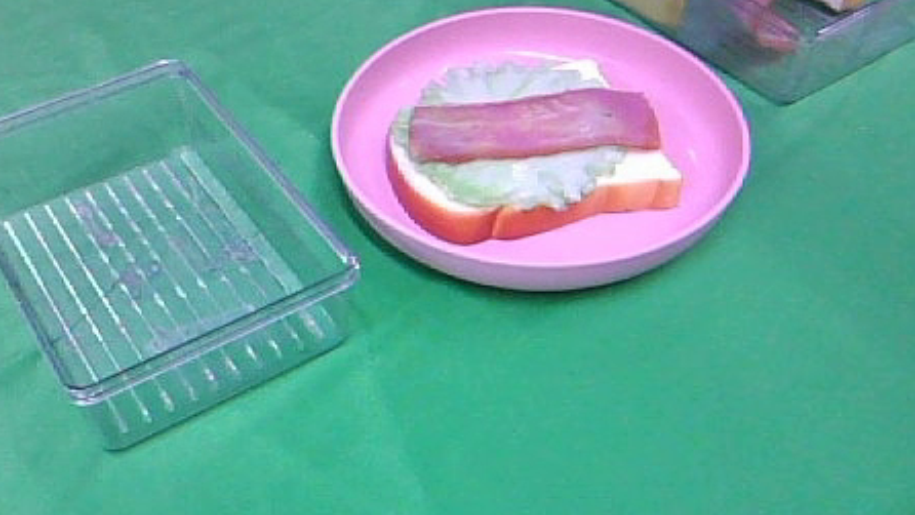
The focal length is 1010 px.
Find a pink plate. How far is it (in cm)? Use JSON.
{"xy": [595, 251], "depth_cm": 49.7}
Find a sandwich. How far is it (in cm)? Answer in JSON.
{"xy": [513, 148], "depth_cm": 50.9}
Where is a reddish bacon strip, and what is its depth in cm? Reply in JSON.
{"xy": [581, 117], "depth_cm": 51.6}
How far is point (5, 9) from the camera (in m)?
0.667
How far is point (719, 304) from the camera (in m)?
0.479
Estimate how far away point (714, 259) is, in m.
0.498
